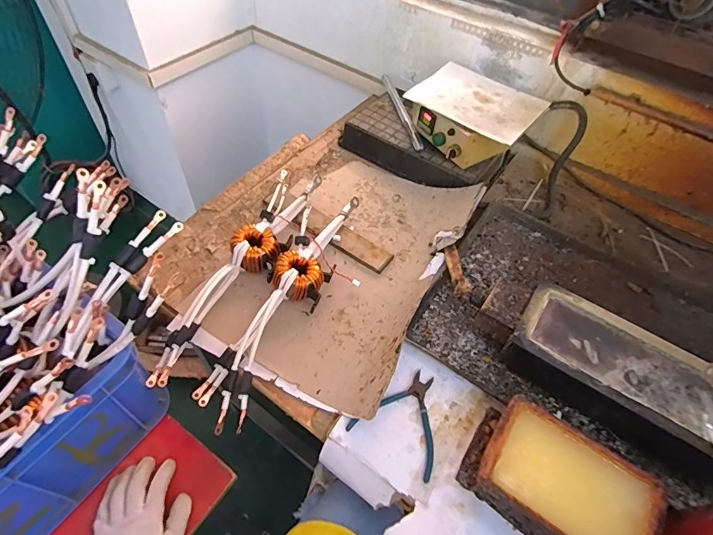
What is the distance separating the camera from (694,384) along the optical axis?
0.572m

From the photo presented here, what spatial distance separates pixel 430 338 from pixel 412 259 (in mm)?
185

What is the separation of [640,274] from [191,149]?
1330mm

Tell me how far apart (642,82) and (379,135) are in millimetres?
536

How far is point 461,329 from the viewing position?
695 millimetres

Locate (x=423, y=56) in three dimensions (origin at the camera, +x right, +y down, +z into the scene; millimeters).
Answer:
(171, -537, 1043)

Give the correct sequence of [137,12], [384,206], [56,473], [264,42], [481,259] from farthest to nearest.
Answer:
[264,42], [137,12], [384,206], [481,259], [56,473]

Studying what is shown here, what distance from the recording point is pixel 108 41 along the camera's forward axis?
1254mm

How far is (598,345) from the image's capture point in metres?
0.598

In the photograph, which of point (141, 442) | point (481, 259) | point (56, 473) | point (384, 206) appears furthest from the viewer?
point (384, 206)

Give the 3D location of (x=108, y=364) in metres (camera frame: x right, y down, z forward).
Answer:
(-0.304, 0.119, 0.500)

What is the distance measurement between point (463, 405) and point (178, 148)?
48.23 inches

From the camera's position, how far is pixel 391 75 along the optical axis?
3.706 feet

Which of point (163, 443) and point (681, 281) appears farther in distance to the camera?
point (681, 281)

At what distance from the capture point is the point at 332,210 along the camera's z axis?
89.3cm

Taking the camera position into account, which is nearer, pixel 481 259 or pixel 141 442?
pixel 141 442

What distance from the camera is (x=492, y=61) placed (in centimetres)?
94.9

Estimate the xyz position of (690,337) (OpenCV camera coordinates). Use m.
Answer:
(0.582, 0.122, 0.713)

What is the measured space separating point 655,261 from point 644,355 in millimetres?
355

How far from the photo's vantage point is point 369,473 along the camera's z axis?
0.552m

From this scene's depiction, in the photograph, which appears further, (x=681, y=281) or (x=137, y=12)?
(x=137, y=12)

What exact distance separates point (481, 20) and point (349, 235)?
1.960ft

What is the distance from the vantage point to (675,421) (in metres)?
0.541
